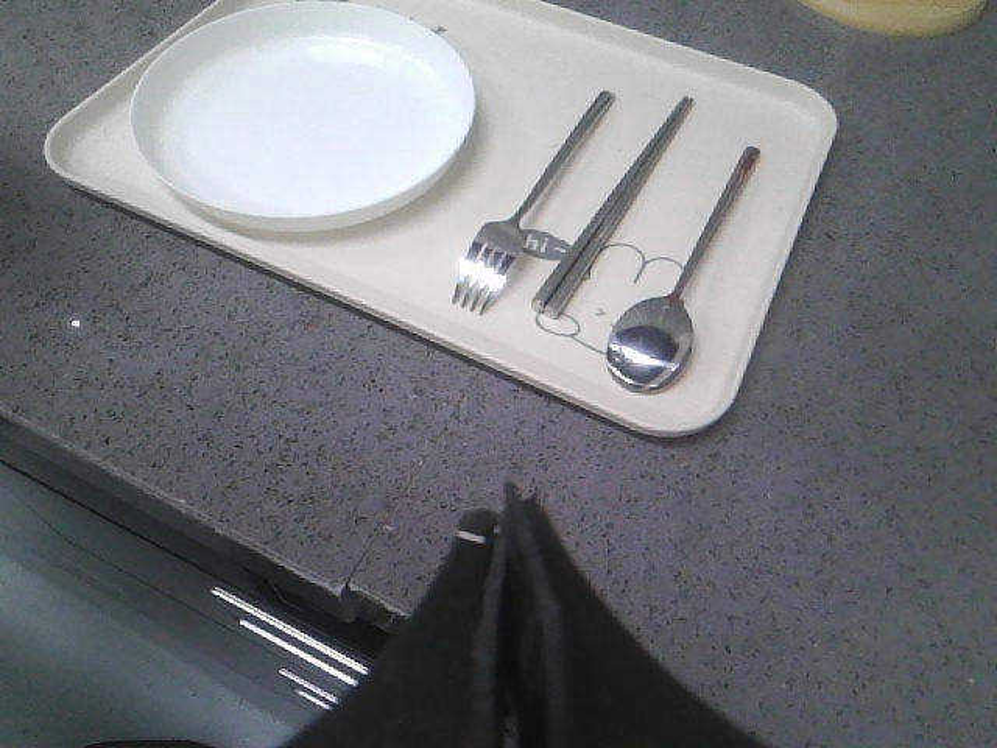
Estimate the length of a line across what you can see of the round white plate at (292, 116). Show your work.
Real span ≈ 18.1 cm
Edges: (131, 116), (472, 116)
Span in pixels = 472 - 131 = 341 px
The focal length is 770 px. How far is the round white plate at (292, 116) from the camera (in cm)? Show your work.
Depth = focal length * real span / span in pixels = 770 * 18.1 / 341 = 40.9 cm
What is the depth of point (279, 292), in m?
0.367
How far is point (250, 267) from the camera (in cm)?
37.5
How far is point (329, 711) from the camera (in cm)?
6.7
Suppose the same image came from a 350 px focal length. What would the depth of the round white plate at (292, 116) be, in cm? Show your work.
Depth = focal length * real span / span in pixels = 350 * 18.1 / 341 = 18.6 cm
